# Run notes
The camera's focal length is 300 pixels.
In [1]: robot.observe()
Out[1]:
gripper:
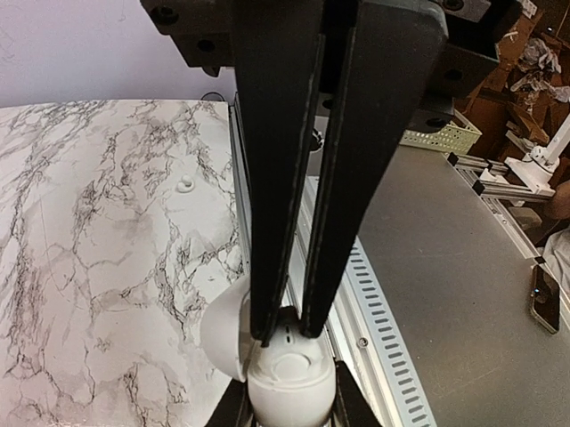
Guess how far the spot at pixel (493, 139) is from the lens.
Close to 2461 millimetres.
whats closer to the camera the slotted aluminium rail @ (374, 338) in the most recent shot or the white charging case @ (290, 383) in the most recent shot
The white charging case, I think.
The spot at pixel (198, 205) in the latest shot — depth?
Depth: 382 millimetres.
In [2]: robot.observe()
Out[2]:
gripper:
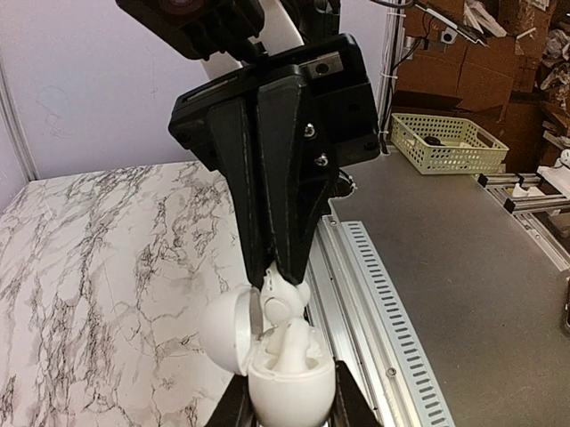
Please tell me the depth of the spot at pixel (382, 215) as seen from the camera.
542 millimetres or so.
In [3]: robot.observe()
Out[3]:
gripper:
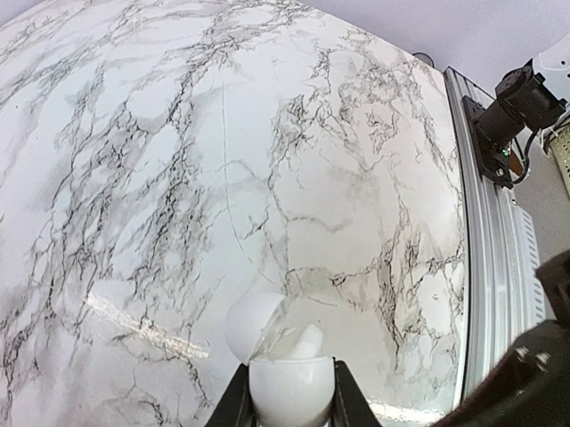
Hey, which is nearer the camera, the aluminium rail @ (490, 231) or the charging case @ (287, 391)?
That's the charging case.
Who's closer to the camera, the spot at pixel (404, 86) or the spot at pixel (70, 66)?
Pretty sure it's the spot at pixel (70, 66).
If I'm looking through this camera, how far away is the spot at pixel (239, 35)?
It's 341 millimetres away.
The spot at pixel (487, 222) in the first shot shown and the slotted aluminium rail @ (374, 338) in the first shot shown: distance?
Close to 398 millimetres.
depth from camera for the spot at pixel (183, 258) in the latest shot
Maybe 190 millimetres.
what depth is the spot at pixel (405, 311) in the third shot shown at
Looks like 217 millimetres.
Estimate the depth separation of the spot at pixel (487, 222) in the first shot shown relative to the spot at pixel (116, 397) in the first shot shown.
The spot at pixel (487, 222) in the first shot shown is 322 millimetres farther back.
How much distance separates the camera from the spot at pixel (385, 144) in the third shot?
It's 307 millimetres away.
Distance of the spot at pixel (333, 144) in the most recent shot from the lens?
The depth is 282 millimetres.
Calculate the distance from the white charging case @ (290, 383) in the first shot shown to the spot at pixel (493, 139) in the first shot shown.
Looks like 3240 millimetres.
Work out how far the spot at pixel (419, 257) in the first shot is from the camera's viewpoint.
I'd estimate 403 millimetres.
